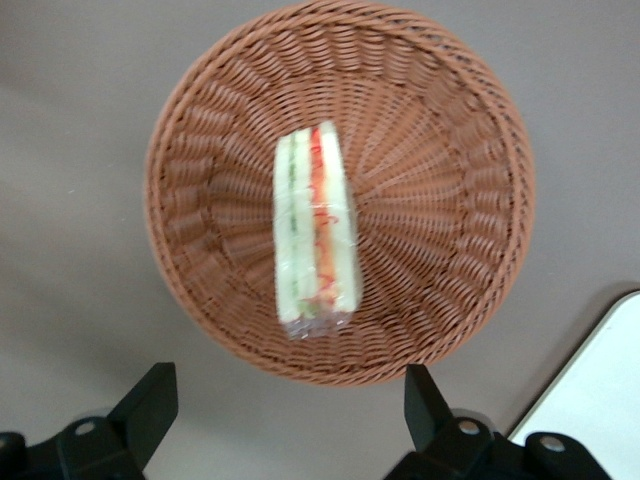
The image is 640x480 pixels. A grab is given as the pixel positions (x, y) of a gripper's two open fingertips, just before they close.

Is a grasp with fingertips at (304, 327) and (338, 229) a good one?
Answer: No

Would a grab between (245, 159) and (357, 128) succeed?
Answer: No

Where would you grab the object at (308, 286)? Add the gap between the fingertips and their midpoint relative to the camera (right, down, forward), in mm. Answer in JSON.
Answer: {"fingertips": [[272, 276], [365, 258]], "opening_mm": 64, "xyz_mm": [-3, 15, 255]}

